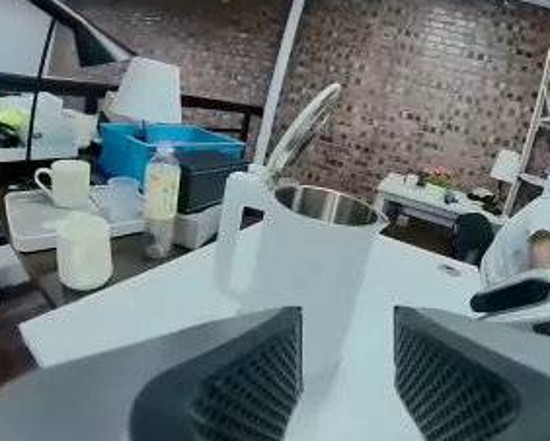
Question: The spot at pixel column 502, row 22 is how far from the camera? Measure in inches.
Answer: 59.8 inches

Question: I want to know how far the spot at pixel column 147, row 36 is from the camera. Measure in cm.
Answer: 341.0 centimetres

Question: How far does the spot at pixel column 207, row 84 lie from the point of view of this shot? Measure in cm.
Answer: 303.8 centimetres

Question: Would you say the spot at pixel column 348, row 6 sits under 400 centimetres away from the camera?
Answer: Yes

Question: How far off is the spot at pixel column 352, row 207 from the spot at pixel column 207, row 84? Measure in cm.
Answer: 313.2 centimetres

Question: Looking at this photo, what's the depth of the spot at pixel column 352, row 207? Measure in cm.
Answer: 38.7 centimetres

